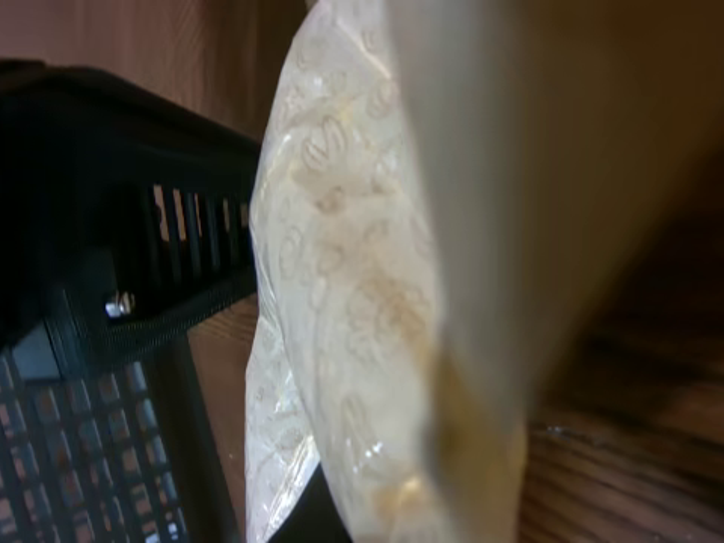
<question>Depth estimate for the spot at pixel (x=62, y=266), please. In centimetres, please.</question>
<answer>Around 11.7 centimetres.</answer>
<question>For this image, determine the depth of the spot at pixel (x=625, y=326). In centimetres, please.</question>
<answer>Around 7.9 centimetres.</answer>
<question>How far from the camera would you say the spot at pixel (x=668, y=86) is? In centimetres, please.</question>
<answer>Around 6.7 centimetres.</answer>
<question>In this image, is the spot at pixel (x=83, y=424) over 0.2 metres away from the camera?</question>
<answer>Yes.</answer>
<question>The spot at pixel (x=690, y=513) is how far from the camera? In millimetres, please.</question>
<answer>Around 75 millimetres.</answer>
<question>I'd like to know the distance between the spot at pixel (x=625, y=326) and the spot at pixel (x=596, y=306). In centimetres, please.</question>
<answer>Around 0.7 centimetres.</answer>
